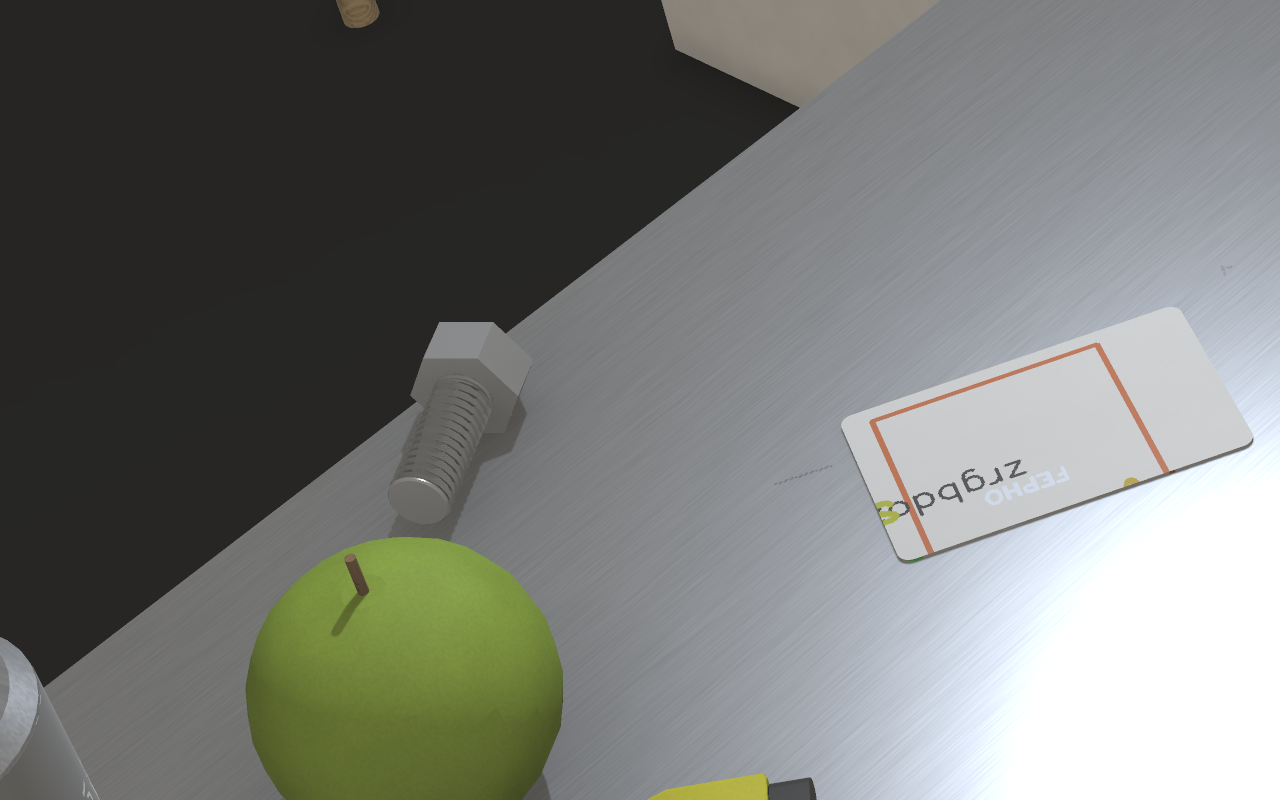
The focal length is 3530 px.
**Question:** For the log: distance between the card near <1043, 433> and the bolt near <456, 413>? I need it in cm.
**Answer:** 14.1 cm

**Question:** How long would the card near <1043, 433> be if I held it up to a ruler? I need it in cm.
**Answer:** 8.6 cm

**Question:** In this picture, how far from the camera is the bolt near <456, 413>? I need it in cm.
**Answer:** 85.2 cm

**Question:** If I'm looking through this camera, how far away is the card near <1043, 433>? I need it in cm.
**Answer:** 82.5 cm

